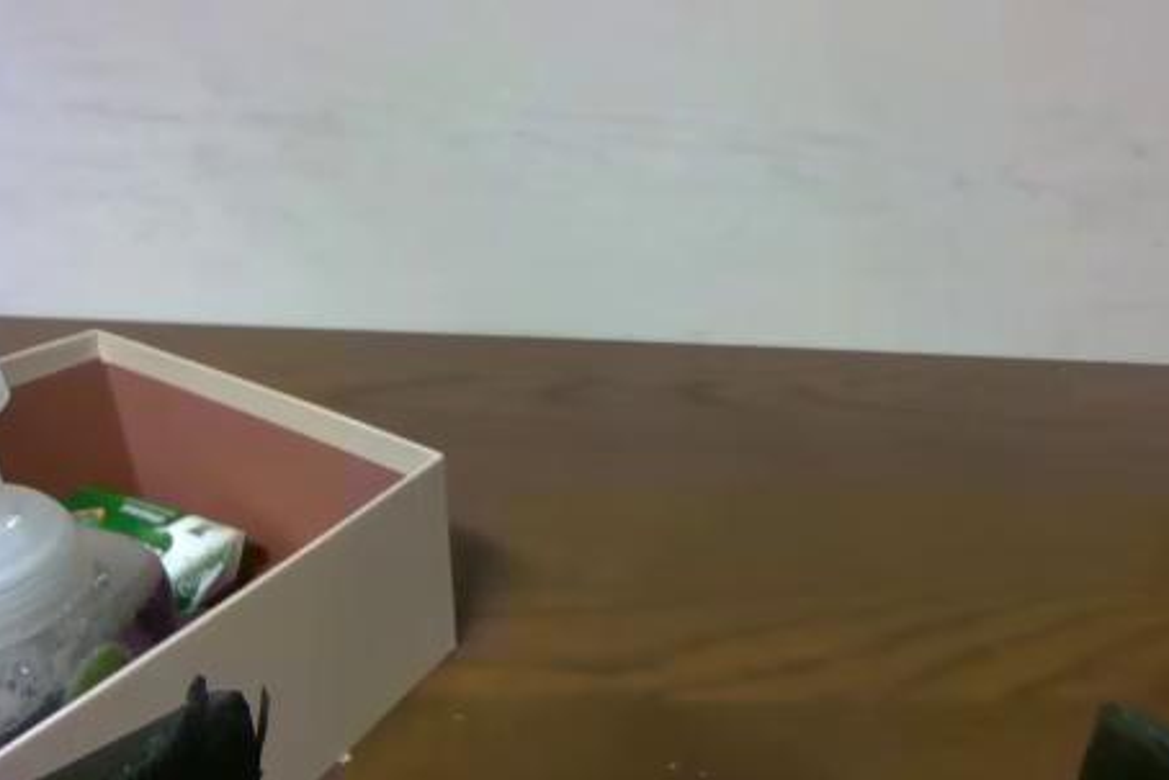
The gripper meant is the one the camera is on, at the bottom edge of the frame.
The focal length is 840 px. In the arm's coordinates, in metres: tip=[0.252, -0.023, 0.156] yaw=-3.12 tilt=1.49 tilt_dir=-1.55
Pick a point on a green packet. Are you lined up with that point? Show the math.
Green packet: at (196, 544)
Where the gripper would land, going straight down: below the picture
Error right in the picture ≈ -0.189 m
Error up in the picture ≈ 0.213 m
Picture right, in the arm's axes = (cos(yaw), sin(yaw)) = (cos(-3.12), sin(-3.12)) = (-1.000, -0.022)
Picture up, in the arm's axes = (-sin(yaw), cos(yaw)) = (0.022, -1.000)
Move = error right × picture right + error up × picture up = -0.189 × (-1.000, -0.022) + 0.213 × (0.022, -1.000) = (0.194, -0.209) m
New position = tip + move = (0.252, -0.023) + (0.194, -0.209) = (0.446, -0.232) m
Length of the move = √(0.194² + (-0.209)²) = 0.285 m
Lined up (within 0.02 m)? 0.285 ≥ 0.02, so no
